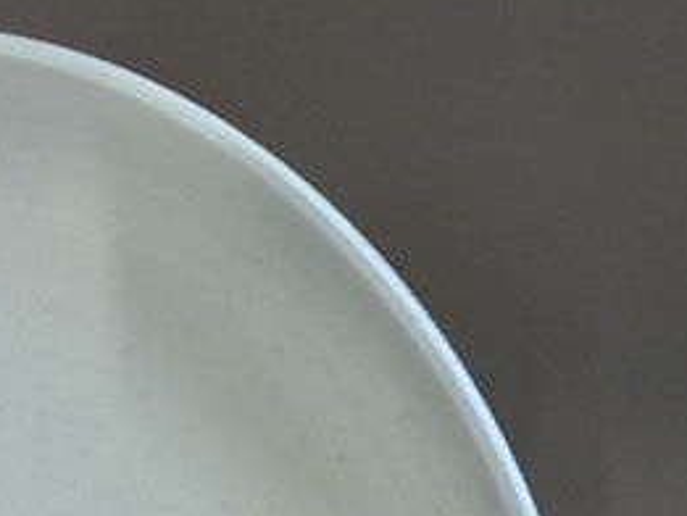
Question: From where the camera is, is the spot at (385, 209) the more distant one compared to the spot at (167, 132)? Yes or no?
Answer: Yes

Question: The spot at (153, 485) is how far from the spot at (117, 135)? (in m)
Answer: 0.056 m

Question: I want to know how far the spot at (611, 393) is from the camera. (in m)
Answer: 0.201 m

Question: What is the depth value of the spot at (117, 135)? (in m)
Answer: 0.186 m

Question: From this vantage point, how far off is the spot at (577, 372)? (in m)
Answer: 0.202 m

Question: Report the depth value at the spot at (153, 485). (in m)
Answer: 0.200 m

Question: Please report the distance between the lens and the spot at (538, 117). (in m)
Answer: 0.197 m

